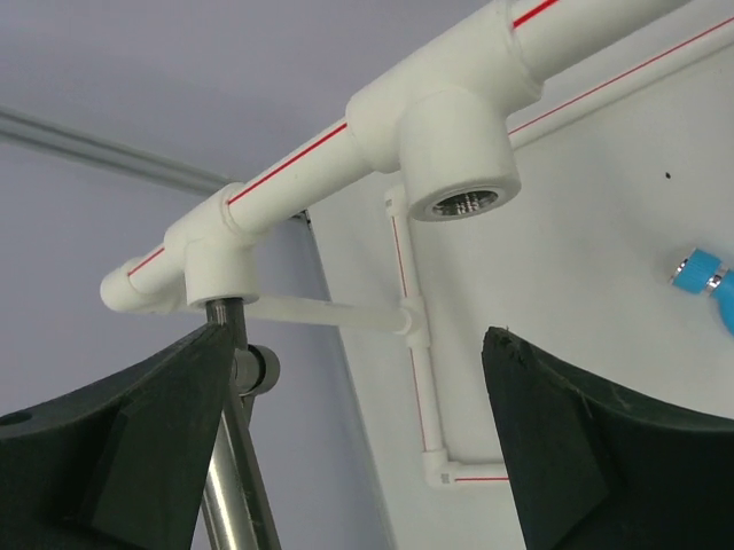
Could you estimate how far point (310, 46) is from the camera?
57.6 cm

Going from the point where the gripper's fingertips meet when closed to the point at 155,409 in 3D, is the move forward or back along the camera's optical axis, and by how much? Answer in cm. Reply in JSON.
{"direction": "back", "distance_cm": 5.6}

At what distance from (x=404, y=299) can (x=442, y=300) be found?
0.050m

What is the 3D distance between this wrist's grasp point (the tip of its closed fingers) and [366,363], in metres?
0.534

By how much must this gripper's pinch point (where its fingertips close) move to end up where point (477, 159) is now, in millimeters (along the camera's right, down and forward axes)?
(36, -54, -14)

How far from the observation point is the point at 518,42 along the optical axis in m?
0.120

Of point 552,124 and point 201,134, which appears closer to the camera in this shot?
point 552,124

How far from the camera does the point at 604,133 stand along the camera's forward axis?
1.585ft

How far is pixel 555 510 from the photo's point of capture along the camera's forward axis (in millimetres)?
94

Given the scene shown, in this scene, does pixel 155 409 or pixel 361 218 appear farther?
pixel 361 218

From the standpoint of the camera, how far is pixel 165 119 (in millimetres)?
610

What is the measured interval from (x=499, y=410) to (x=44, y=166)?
2.072 ft

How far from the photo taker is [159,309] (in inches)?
12.41

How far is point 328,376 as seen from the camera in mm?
743

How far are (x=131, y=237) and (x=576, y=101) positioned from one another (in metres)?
0.578

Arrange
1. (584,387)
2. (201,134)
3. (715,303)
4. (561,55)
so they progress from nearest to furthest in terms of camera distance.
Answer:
(584,387) < (561,55) < (715,303) < (201,134)

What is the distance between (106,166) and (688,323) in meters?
0.708

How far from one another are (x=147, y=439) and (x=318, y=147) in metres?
0.124

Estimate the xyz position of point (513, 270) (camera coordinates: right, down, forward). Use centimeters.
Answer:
(17.2, -0.8, 53.4)

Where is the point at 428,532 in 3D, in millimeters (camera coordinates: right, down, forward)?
(76, 322, 565)

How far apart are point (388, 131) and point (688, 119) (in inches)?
16.66

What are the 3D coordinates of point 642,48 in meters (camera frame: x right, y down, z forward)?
(0.288, -0.240, 0.467)

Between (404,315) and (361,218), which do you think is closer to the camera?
(404,315)

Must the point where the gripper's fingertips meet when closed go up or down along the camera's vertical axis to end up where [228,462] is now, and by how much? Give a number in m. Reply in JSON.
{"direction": "down", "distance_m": 0.058}

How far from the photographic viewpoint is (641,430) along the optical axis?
6.5 cm

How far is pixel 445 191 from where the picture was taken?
14.2 cm

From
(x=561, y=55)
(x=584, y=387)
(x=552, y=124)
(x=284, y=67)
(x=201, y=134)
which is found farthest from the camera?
(x=201, y=134)
